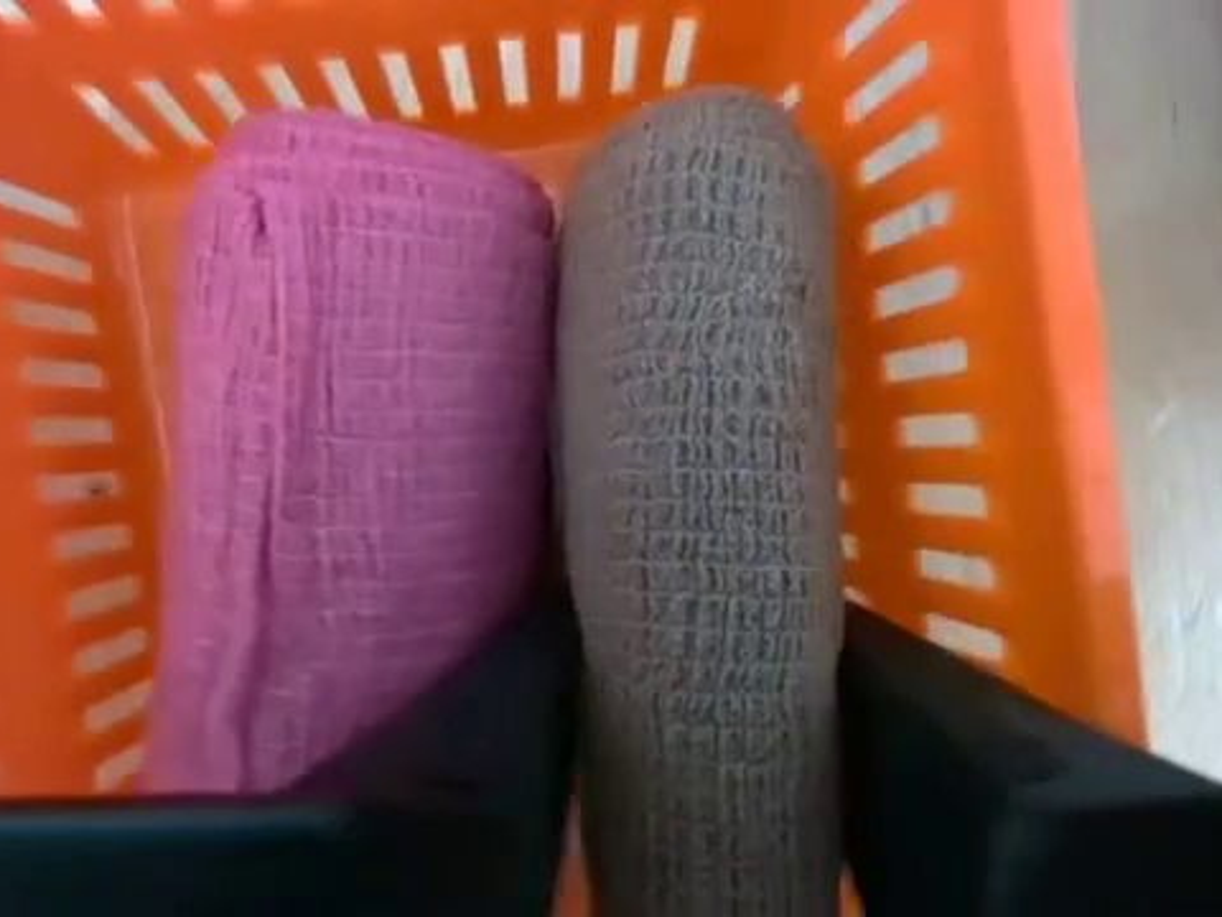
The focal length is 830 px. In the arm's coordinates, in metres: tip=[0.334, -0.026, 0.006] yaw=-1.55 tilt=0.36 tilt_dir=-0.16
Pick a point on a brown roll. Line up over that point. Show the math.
Brown roll: at (696, 406)
Where the gripper would land: (684, 610)
Gap right in the image ≈ -0.003 m
Gap up in the image ≈ 0.025 m
Image right, in the arm's axes = (cos(yaw), sin(yaw)) = (cos(-1.55), sin(-1.55)) = (0.021, -1.000)
Image up, in the arm's axes = (-sin(yaw), cos(yaw)) = (1.000, 0.021)
Move = gap right · image right + gap up · image up = -0.003 · (0.021, -1.000) + 0.025 · (1.000, 0.021) = (0.025, 0.004) m
Target = tip + move = (0.334, -0.026) + (0.025, 0.004) = (0.359, -0.022) m
Length of the move = √(0.025² + 0.004²) = 0.025 m
Lined up before the move (within 0.02 m)? 0.025 ≥ 0.02, so no
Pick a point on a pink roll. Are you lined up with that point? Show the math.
Pink roll: at (350, 436)
Where the gripper would land: (684, 610)
Gap right in the image ≈ -0.039 m
Gap up in the image ≈ 0.022 m
Image right, in the arm's axes = (cos(yaw), sin(yaw)) = (cos(-1.55), sin(-1.55)) = (0.021, -1.000)
Image up, in the arm's axes = (-sin(yaw), cos(yaw)) = (1.000, 0.021)
Move = gap right · image right + gap up · image up = -0.039 · (0.021, -1.000) + 0.022 · (1.000, 0.021) = (0.021, 0.039) m
Target = tip + move = (0.334, -0.026) + (0.021, 0.039) = (0.355, 0.013) m
Length of the move = √(0.021² + 0.039²) = 0.044 m
Lined up (within 0.02 m)? 0.044 ≥ 0.02, so no
